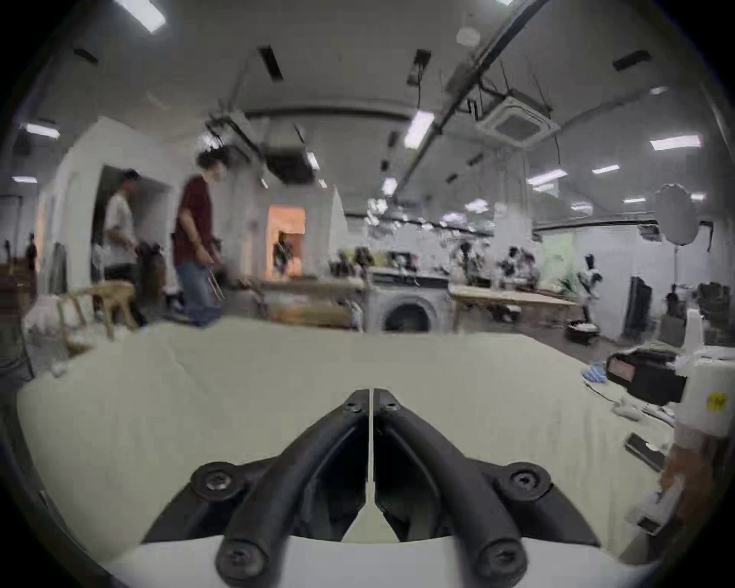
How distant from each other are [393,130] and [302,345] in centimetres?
719.9

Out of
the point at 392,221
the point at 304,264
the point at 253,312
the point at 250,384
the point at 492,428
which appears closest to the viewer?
the point at 492,428

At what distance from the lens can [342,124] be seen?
5298 millimetres

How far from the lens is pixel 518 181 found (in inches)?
209.29

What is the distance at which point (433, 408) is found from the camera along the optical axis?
0.47 m

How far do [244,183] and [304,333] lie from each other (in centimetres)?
608.8

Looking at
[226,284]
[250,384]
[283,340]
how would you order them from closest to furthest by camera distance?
[250,384] → [283,340] → [226,284]

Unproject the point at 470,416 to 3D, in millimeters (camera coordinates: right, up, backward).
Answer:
(242, -288, -429)

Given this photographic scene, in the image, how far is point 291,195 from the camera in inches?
231.24

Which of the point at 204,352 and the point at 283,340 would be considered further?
the point at 283,340

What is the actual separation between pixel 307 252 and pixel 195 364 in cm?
597.7

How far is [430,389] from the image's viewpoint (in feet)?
1.82

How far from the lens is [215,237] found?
15.808 feet

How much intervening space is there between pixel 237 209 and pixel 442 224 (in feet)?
23.79

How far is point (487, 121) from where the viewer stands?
7.420 feet

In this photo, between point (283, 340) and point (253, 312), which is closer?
point (283, 340)

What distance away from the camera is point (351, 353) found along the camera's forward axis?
0.79m

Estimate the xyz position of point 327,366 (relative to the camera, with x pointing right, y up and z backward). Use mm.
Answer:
(-128, -225, -657)

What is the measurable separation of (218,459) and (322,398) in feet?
0.93

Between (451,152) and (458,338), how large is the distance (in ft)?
25.88

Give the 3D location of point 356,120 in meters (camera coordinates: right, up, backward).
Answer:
(-0.318, 5.122, -5.090)

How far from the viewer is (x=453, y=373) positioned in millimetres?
658

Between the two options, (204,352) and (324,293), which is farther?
(324,293)
